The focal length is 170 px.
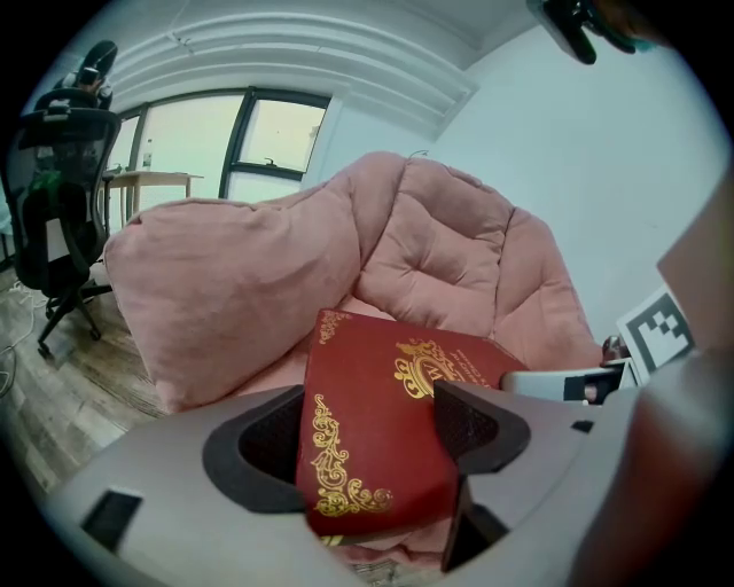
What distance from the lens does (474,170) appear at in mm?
833

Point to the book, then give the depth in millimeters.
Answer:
[379,425], 93 millimeters

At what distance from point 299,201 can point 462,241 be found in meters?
0.386

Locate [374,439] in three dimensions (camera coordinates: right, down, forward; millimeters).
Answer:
(3, 84, 84)

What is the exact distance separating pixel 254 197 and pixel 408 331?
208.0 cm

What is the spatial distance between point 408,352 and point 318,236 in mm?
183

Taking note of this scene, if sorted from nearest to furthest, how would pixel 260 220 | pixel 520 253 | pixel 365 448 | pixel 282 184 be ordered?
1. pixel 365 448
2. pixel 260 220
3. pixel 520 253
4. pixel 282 184

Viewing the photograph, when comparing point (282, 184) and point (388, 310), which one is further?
point (282, 184)

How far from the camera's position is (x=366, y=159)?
397 mm

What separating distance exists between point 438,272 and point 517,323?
0.218 meters

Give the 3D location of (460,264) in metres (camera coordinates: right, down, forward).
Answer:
(0.224, -0.078, 0.395)

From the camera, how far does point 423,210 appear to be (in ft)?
1.294

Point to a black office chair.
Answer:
(63,173)

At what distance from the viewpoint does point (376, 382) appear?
0.114 m

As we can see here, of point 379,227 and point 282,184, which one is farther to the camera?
point 282,184

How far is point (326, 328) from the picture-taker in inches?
5.65

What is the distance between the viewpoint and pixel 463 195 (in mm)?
380

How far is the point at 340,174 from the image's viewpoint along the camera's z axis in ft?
1.204

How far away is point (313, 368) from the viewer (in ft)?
0.368
